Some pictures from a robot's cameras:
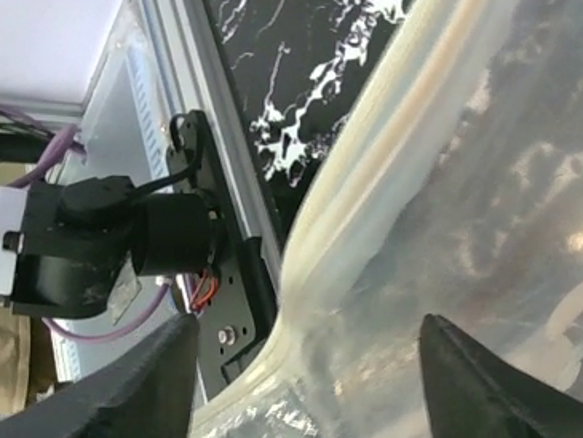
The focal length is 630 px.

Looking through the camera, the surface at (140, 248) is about 0.438 meters away.
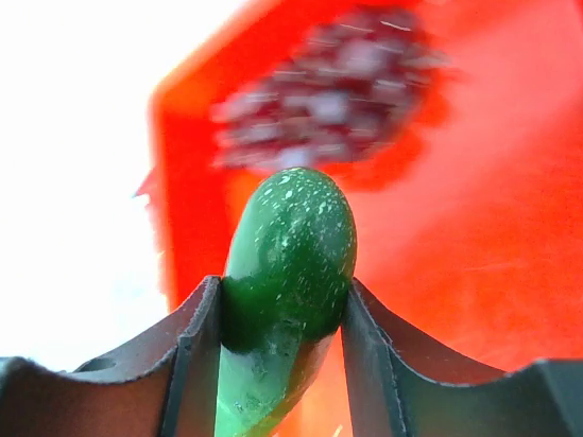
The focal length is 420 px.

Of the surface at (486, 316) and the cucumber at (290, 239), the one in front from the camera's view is the cucumber at (290, 239).
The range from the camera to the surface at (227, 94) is 0.319 meters.
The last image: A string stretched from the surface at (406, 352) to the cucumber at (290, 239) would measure 0.047 meters.
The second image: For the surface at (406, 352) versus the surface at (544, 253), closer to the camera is the surface at (406, 352).
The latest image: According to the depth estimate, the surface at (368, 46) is 0.223 meters from the camera.
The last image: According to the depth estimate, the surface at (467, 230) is 0.232 meters from the camera.
